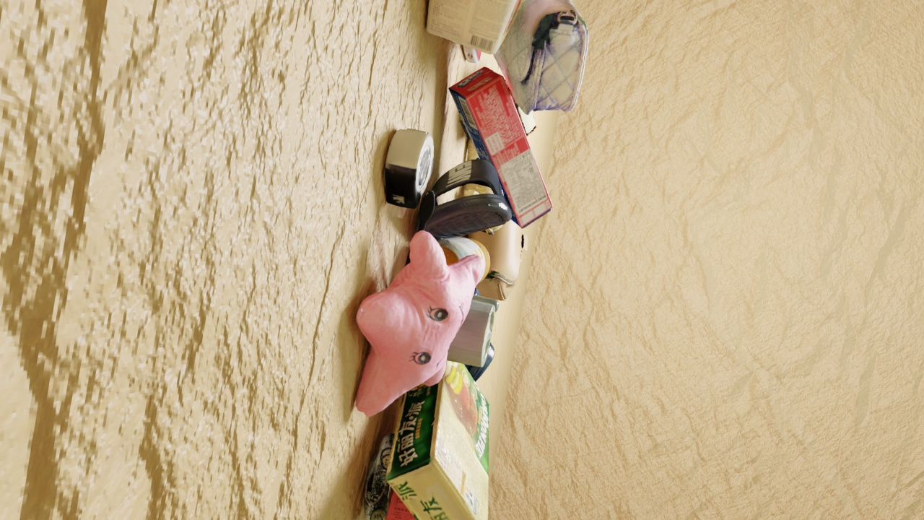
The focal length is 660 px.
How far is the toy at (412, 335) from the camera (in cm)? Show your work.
Edge pixels: (438, 242), (369, 416)
True size parallel to the image plane: about 18.7 cm
Size in pixels = sqrt((438 - 369)^2 + (416 - 242)^2) = 187 px
Depth = focal length * true size / size in pixels = 660 * 18.7 / 187 = 66.0 cm
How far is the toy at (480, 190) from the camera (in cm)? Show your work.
Edge pixels: (467, 140), (499, 229)
True size parallel to the image plane: about 14.5 cm
Size in pixels = sqrt((499 - 467)^2 + (229 - 140)^2) = 95 px
Depth = focal length * true size / size in pixels = 660 * 14.5 / 95 = 100.7 cm
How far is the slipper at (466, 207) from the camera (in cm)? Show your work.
Edge pixels: (416, 228), (507, 200)
True size parallel to the image plane: about 11.6 cm
Size in pixels = sqrt((507 - 416)^2 + (228 - 200)^2) = 95 px
Depth = focal length * true size / size in pixels = 660 * 11.6 / 95 = 80.6 cm
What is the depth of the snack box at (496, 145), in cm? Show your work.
Edge pixels: (471, 73), (532, 222)
True size parallel to the image plane: about 20.6 cm
Size in pixels = sqrt((532 - 471)^2 + (222 - 73)^2) = 161 px
Depth = focal length * true size / size in pixels = 660 * 20.6 / 161 = 84.4 cm
